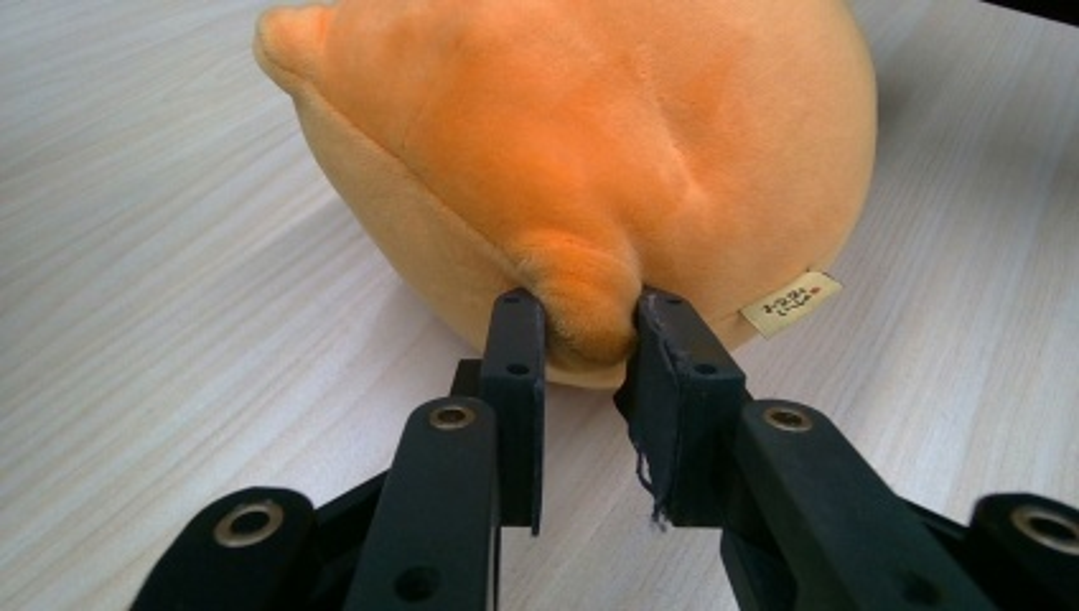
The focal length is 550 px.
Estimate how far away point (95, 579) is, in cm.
13.0
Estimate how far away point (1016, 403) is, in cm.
16.2
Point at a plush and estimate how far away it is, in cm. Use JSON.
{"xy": [578, 148], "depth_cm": 8.8}
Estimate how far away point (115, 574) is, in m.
0.130
